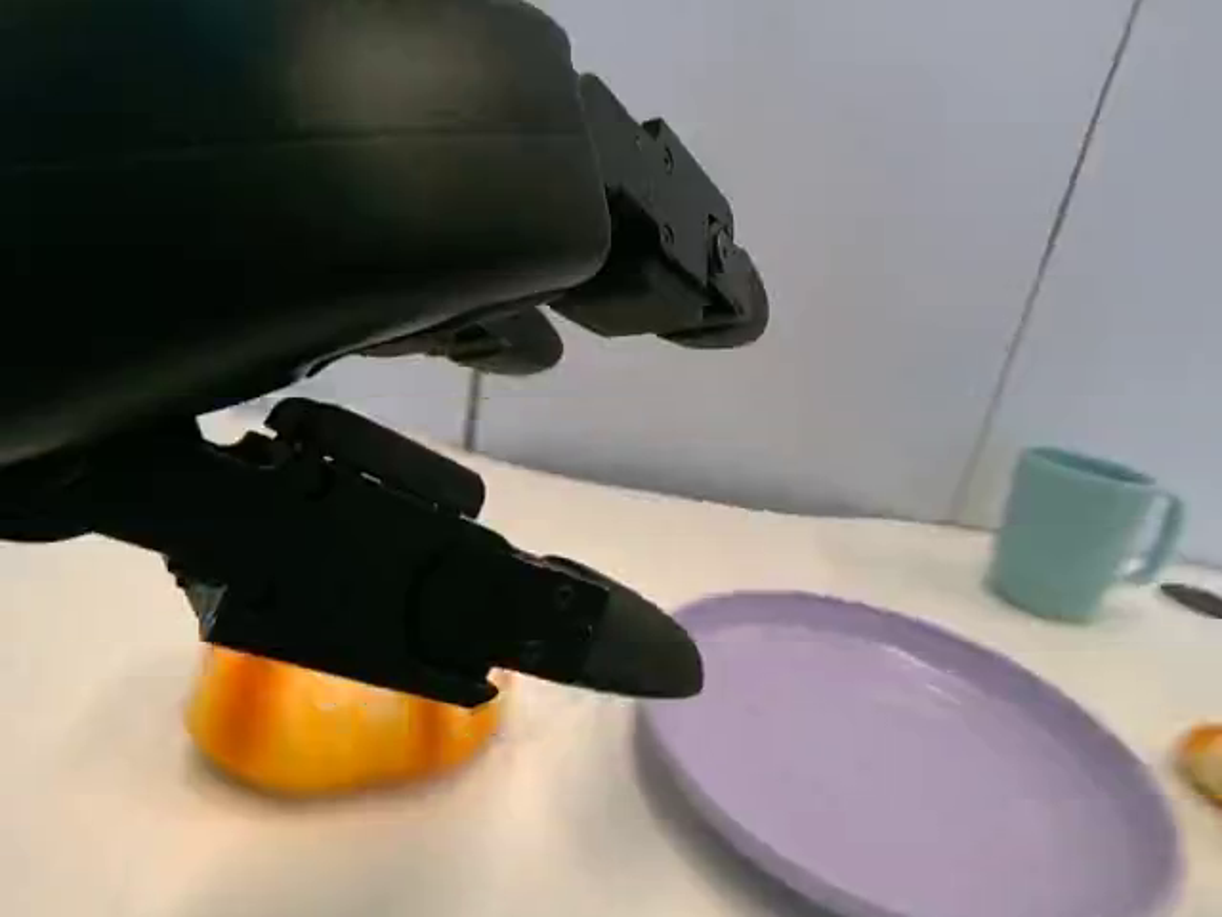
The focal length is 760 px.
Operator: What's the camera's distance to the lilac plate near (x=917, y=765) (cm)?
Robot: 29.8
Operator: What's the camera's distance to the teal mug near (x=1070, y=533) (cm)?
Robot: 45.1
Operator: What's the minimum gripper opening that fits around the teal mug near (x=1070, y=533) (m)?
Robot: 0.112
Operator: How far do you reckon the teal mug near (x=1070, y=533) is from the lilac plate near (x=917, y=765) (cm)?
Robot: 23.0
